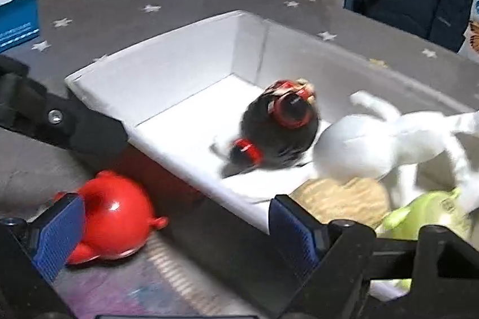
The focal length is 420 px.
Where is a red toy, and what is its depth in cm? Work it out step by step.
Position in the image: (114, 218)
Edge pixels: (77, 191), (129, 256)
Size in pixels = sqrt((129 - 77)^2 + (256 - 191)^2) = 83 px
Physical size: about 4.6 cm
Distance from the camera = focal length * physical size / size in pixels = 420 * 4.6 / 83 = 23.3 cm
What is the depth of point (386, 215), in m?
0.222
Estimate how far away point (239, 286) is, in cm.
21.2
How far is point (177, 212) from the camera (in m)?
0.226
